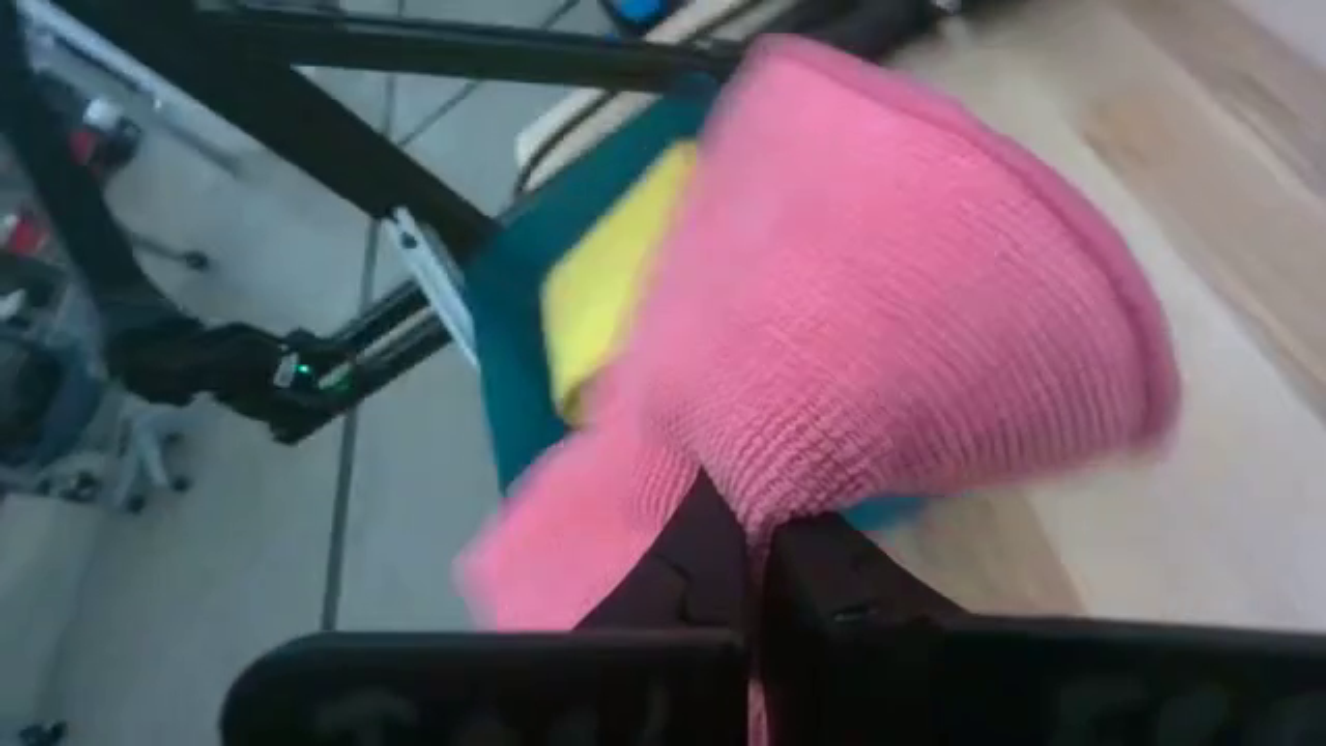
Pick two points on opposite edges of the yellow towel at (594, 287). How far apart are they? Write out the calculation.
True span ~ 14.3 cm
Edge pixels: (551, 374), (661, 154)
Apparent span = sqrt((661 - 551)**2 + (374 - 154)**2) = 246 px
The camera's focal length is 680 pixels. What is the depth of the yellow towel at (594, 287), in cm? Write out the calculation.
Distance = focal length * true span / apparent span = 680 * 14.3 / 246 = 39.5 cm
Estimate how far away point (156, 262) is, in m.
3.714
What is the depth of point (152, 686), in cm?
221.2
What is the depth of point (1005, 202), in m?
0.097
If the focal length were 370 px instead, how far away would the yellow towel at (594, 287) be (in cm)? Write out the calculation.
Distance = focal length * true span / apparent span = 370 * 14.3 / 246 = 21.5 cm
